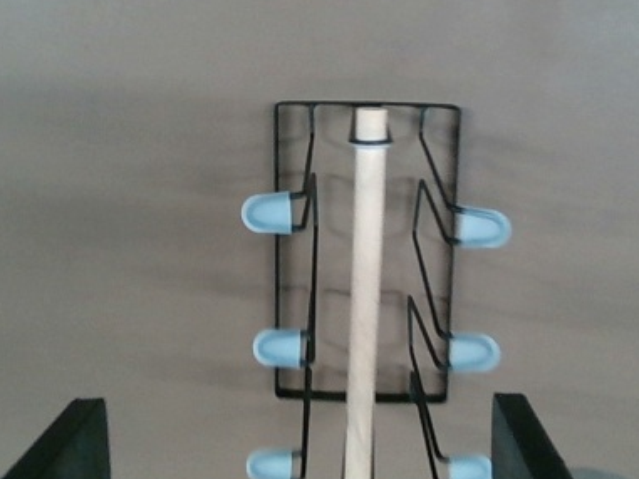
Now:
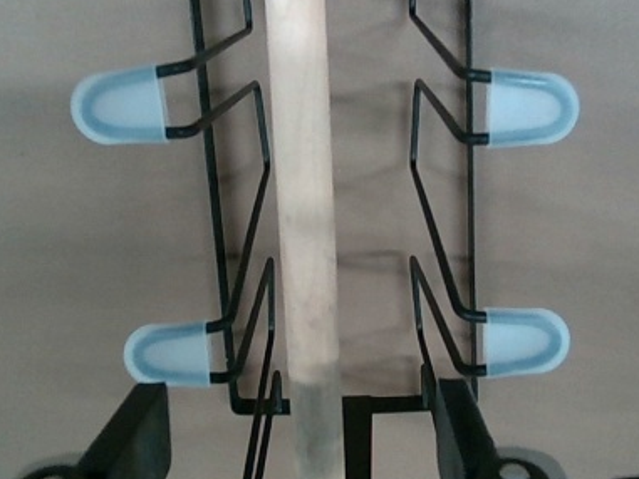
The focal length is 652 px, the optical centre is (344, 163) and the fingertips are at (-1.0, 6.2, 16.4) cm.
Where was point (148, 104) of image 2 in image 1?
[283, 213]
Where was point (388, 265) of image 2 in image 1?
[392, 300]
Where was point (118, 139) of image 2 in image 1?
[264, 229]
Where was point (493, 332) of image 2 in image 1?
[457, 347]
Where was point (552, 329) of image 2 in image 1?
[491, 347]
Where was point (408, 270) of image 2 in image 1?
[406, 305]
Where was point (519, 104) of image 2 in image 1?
[478, 226]
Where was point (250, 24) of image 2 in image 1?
[313, 135]
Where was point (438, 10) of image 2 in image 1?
[438, 132]
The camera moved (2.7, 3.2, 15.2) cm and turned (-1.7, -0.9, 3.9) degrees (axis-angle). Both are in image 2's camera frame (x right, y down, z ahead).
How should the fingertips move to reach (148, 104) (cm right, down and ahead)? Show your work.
Same point in image 1: (283, 213)
Lens distortion: small
With the camera's turn undone = (283, 213) rotated by (1.7, 0.9, -3.9) degrees = (296, 197)
Parallax in x = 296 - 148 = 148 px
Pixels from centre = 296 - 344 = -48 px
Depth = (focal length · move right - pixels from centre · move ahead) / parallax = (652 · 2.7 - (-48) · 15.2) / 148 = (1760.4 - (-729.6)) / 148 = 2490 / 148 = 16.8 cm
Right of the camera = (x - centre x) · depth / focal length = (148 - 344) · 16.8 / 652 = -5.1 cm
Down from the camera = (y - centre y) · depth / focal length = (104 - 163) · 16.8 / 652 = -1.5 cm
Offset = (right, down, depth) - fingertips = (-5.1, -1.5, 16.8) - (-1.0, 6.2, 16.4) = (-4.1, -7.7, 0.4) cm
If I closed now, would that point be between the fingertips? no
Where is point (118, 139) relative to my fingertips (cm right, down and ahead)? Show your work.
Same point in image 1: (264, 229)
Lens distortion: small
With the camera's turn undone = (264, 229) rotated by (1.7, 0.9, -3.9) degrees = (279, 214)
Parallax in x = 279 - 118 = 161 px
Pixels from centre = 279 - 344 = -65 px
Depth = (focal length · move right - pixels from centre · move ahead) / parallax = (652 · 2.7 - (-65) · 15.2) / 161 = (1760.4 - (-988)) / 161 = 2748.4 / 161 = 17.1 cm
Right of the camera = (x - centre x) · depth / focal length = (118 - 344) · 17.1 / 652 = -5.9 cm
Down from the camera = (y - centre y) · depth / focal length = (139 - 163) · 17.1 / 652 = -0.6 cm
Offset = (right, down, depth) - fingertips = (-5.9, -0.6, 17.1) - (-1.0, 6.2, 16.4) = (-4.9, -6.8, 0.7) cm
If I closed now, would that point be between the fingertips? no
